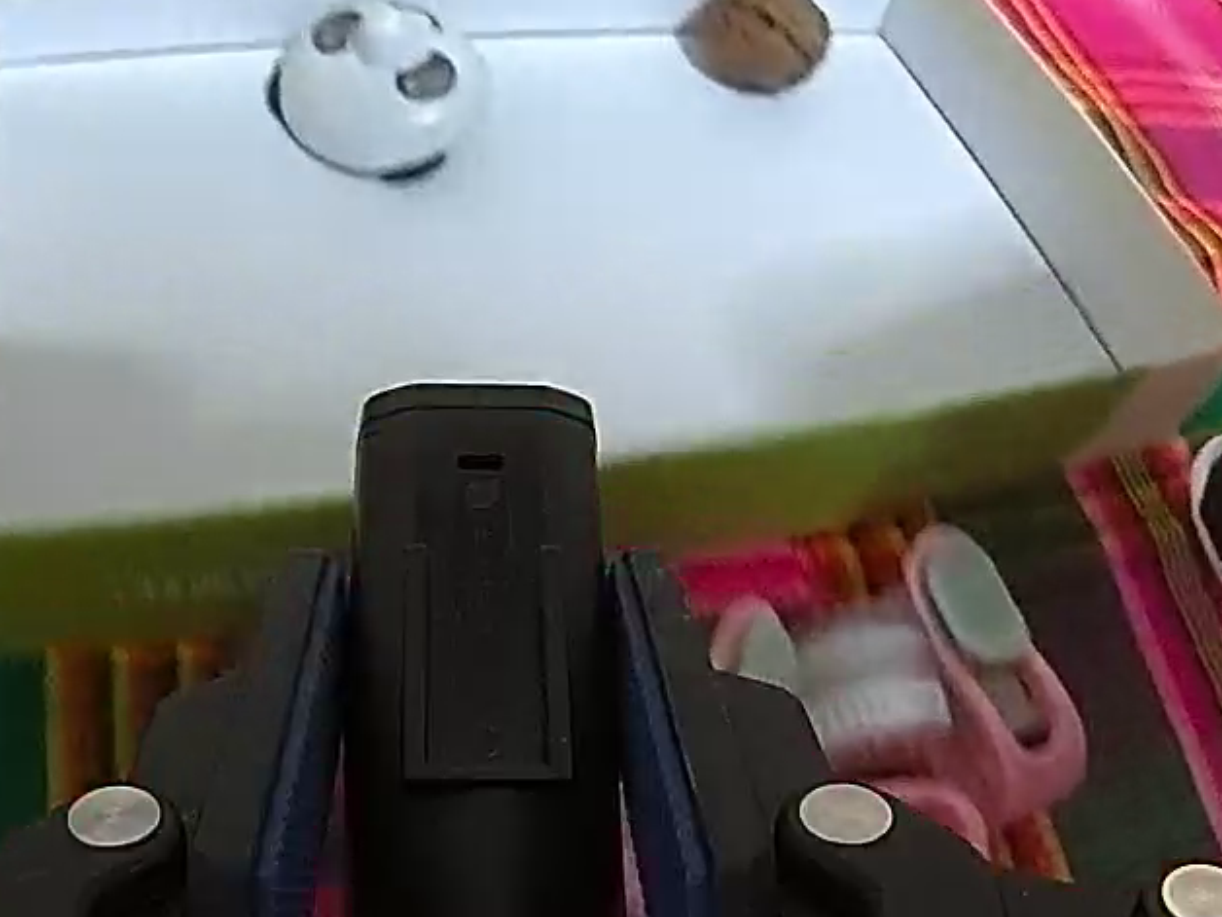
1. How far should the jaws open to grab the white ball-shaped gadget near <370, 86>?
Around 1.6 inches.
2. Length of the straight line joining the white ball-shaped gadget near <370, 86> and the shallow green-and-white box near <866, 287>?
Around 4.5 inches.
